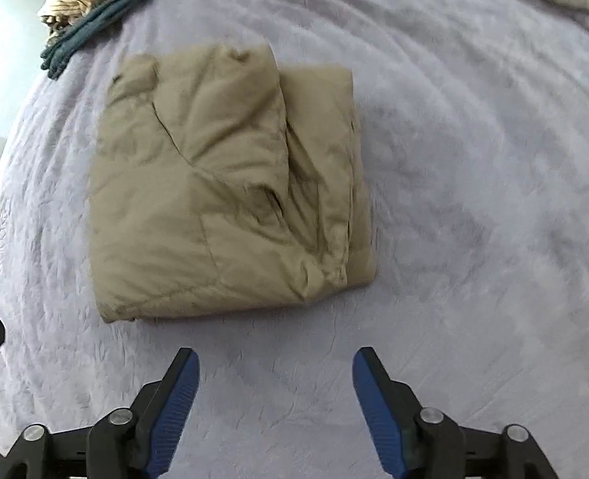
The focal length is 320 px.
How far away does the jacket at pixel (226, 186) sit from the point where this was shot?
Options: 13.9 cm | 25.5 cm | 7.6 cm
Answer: 25.5 cm
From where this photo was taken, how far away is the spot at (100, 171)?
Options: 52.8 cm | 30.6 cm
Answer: 30.6 cm
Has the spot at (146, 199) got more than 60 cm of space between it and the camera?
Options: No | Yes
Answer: No
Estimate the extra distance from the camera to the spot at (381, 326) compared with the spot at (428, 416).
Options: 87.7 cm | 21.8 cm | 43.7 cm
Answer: 21.8 cm
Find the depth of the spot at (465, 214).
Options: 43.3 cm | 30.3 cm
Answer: 30.3 cm
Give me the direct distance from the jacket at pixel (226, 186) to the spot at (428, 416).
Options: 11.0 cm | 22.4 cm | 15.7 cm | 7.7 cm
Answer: 22.4 cm
